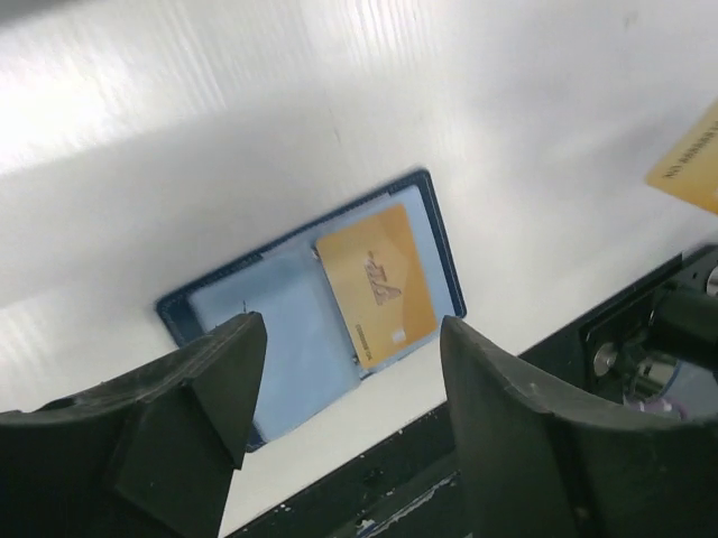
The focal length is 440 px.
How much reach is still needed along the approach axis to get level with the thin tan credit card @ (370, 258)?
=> Approx. 7.4 cm.
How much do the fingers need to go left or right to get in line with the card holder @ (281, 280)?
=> Left: 3.6 cm.
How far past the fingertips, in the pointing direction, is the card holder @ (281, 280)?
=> Approx. 5.3 cm.
